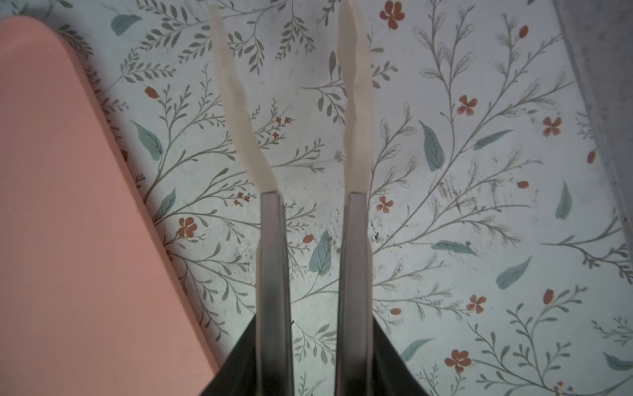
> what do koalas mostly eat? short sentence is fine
Koalas mostly eat eucalyptus leaves.
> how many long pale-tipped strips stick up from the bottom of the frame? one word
Two
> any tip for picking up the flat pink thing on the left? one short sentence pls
Grip it by its exposed edge rather than pressing on the flat face.
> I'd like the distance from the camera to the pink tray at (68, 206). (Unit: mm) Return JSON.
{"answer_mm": 169}
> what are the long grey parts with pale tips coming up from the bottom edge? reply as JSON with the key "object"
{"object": "gripper fingers"}
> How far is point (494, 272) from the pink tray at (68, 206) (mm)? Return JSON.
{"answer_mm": 329}
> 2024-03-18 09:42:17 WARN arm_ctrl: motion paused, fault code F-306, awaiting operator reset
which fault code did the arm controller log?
Fault code F-306
